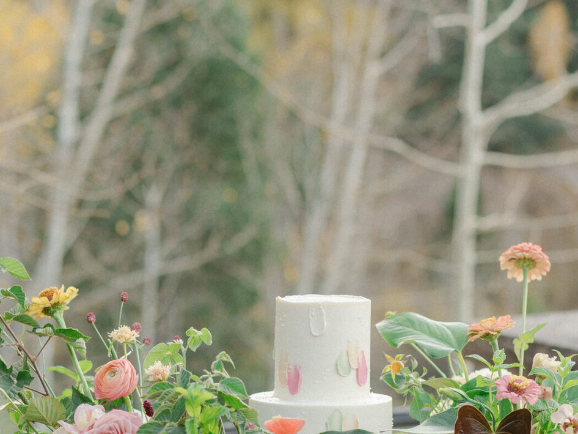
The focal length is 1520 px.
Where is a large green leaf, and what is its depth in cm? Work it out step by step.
Position in the image: (423, 334)
Opposite edges: (375, 327), (467, 341)
Size in the image = sqrt((467 - 375)^2 + (341 - 327)^2) = 93 px
Actual size ≈ 10.6 cm
Depth = focal length * actual size / size in the image = 1520 * 10.6 / 93 = 173.2 cm
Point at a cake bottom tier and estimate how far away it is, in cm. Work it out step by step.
Position in the image: (328, 415)
Opposite edges: (253, 408), (391, 419)
Size in the image = sqrt((391 - 253)^2 + (419 - 408)^2) = 138 px
Actual size ≈ 16.1 cm
Depth = focal length * actual size / size in the image = 1520 * 16.1 / 138 = 177.3 cm
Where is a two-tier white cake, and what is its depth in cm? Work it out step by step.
Position in the image: (324, 366)
Opposite edges: (310, 295), (335, 428)
Size in the image = sqrt((335 - 310)^2 + (428 - 295)^2) = 135 px
Actual size ≈ 15.9 cm
Depth = focal length * actual size / size in the image = 1520 * 15.9 / 135 = 179.0 cm
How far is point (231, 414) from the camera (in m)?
1.623
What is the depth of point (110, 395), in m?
1.613
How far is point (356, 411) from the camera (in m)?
1.759
